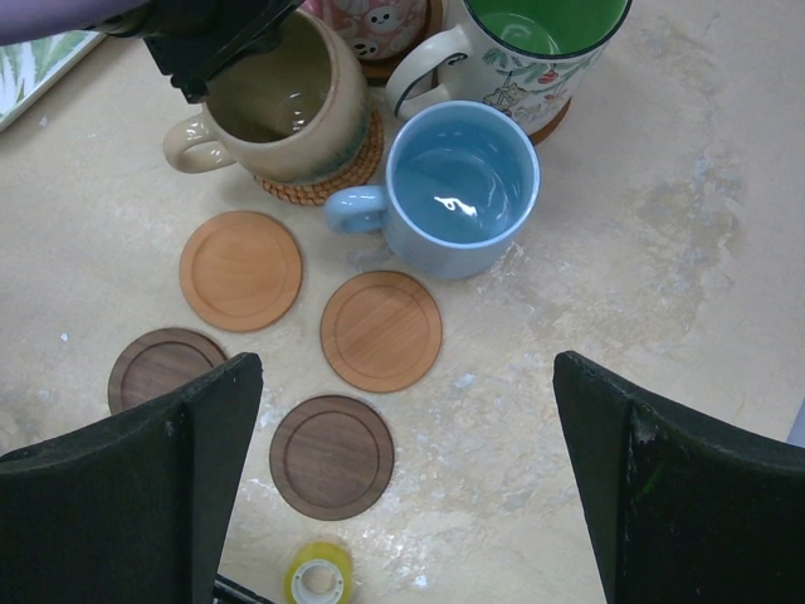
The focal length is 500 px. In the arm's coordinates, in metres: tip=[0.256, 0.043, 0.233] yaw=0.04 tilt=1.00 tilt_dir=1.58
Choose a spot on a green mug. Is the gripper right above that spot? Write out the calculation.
Green mug: at (518, 57)
Going straight down, the gripper lands at: (396, 360)
Offset right in the image: about 0.065 m
Offset up in the image: about 0.164 m
Image right, in the arm's axes = (cos(yaw), sin(yaw)) = (cos(0.04), sin(0.04)) = (0.999, 0.040)
Image up, in the arm's axes = (-sin(yaw), cos(yaw)) = (-0.040, 0.999)
Move = offset right * image right + offset up * image up = 0.065 * (0.999, 0.040) + 0.164 * (-0.040, 0.999) = (0.058, 0.166) m
Target = tip + move = (0.256, 0.043) + (0.058, 0.166) = (0.314, 0.209) m
Distance to move = sqrt(0.058^2 + 0.166^2) = 0.176 m
Lined up (within 0.02 m)? 0.176 >= 0.02, so no
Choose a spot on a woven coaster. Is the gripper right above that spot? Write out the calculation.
Woven coaster: at (356, 175)
Going straight down, the gripper lands at: (396, 360)
Offset right in the image: about -0.031 m
Offset up in the image: about 0.141 m
Image right, in the arm's axes = (cos(yaw), sin(yaw)) = (cos(0.04), sin(0.04)) = (0.999, 0.040)
Image up, in the arm's axes = (-sin(yaw), cos(yaw)) = (-0.040, 0.999)
Move = offset right * image right + offset up * image up = -0.031 * (0.999, 0.040) + 0.141 * (-0.040, 0.999) = (-0.037, 0.140) m
Target = tip + move = (0.256, 0.043) + (-0.037, 0.140) = (0.219, 0.183) m
Distance to move = sqrt((-0.037)^2 + 0.140^2) = 0.145 m
Lined up (within 0.02 m)? 0.145 >= 0.02, so no
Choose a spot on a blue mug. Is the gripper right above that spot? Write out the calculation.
Blue mug: at (457, 198)
Going straight down, the gripper lands at: (396, 360)
Offset right in the image: about 0.045 m
Offset up in the image: about 0.121 m
Image right, in the arm's axes = (cos(yaw), sin(yaw)) = (cos(0.04), sin(0.04)) = (0.999, 0.040)
Image up, in the arm's axes = (-sin(yaw), cos(yaw)) = (-0.040, 0.999)
Move = offset right * image right + offset up * image up = 0.045 * (0.999, 0.040) + 0.121 * (-0.040, 0.999) = (0.040, 0.123) m
Target = tip + move = (0.256, 0.043) + (0.040, 0.123) = (0.296, 0.166) m
Distance to move = sqrt(0.040^2 + 0.123^2) = 0.129 m
Lined up (within 0.02 m)? 0.129 >= 0.02, so no
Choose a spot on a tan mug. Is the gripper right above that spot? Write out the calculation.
Tan mug: at (286, 113)
Going straight down, the gripper lands at: (396, 360)
Offset right in the image: about -0.081 m
Offset up in the image: about 0.179 m
Image right, in the arm's axes = (cos(yaw), sin(yaw)) = (cos(0.04), sin(0.04)) = (0.999, 0.040)
Image up, in the arm's axes = (-sin(yaw), cos(yaw)) = (-0.040, 0.999)
Move = offset right * image right + offset up * image up = -0.081 * (0.999, 0.040) + 0.179 * (-0.040, 0.999) = (-0.088, 0.176) m
Target = tip + move = (0.256, 0.043) + (-0.088, 0.176) = (0.168, 0.219) m
Distance to move = sqrt((-0.088)^2 + 0.176^2) = 0.197 m
Lined up (within 0.02 m)? 0.197 >= 0.02, so no
